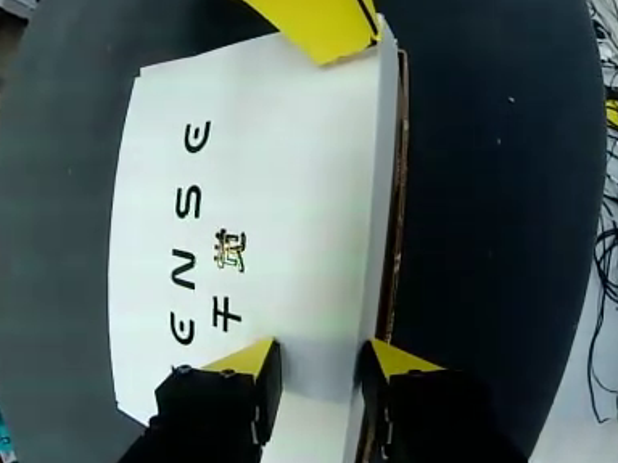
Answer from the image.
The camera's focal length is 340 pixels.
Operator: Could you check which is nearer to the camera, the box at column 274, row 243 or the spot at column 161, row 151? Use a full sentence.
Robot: When the box at column 274, row 243 and the spot at column 161, row 151 are compared by distance to the camera, the closer is the box at column 274, row 243.
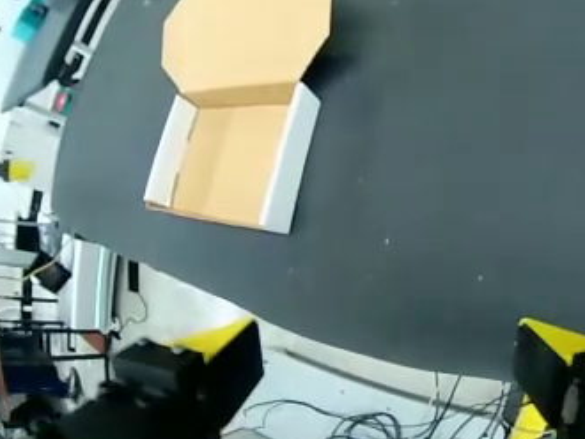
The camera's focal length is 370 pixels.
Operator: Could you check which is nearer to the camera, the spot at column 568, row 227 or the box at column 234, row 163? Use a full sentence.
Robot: When the spot at column 568, row 227 and the box at column 234, row 163 are compared by distance to the camera, the closer is the spot at column 568, row 227.
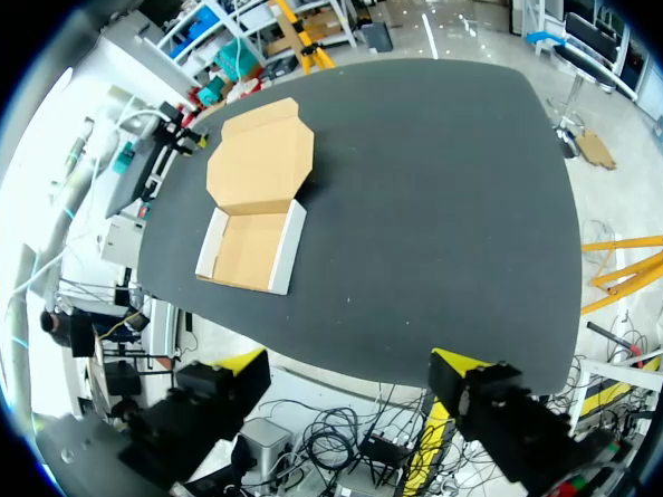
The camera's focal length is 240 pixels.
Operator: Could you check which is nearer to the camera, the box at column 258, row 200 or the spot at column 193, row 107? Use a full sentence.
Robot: When the box at column 258, row 200 and the spot at column 193, row 107 are compared by distance to the camera, the closer is the box at column 258, row 200.
